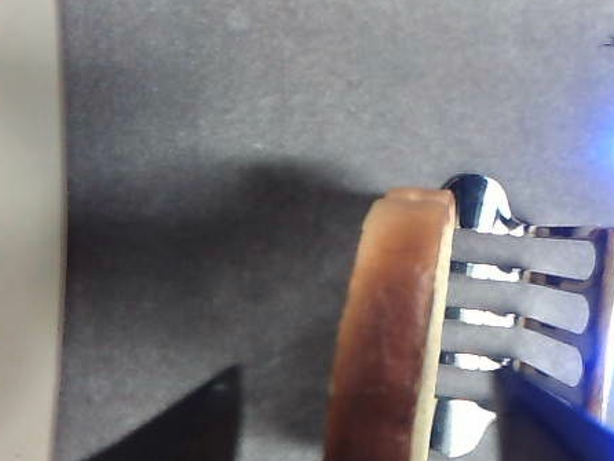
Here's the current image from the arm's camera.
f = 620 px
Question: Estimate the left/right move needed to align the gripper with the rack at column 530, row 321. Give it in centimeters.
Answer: 7 centimeters right.

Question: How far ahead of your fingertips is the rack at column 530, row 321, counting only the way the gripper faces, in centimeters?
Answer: 13 centimeters.

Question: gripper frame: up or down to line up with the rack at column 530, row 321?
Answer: Down.

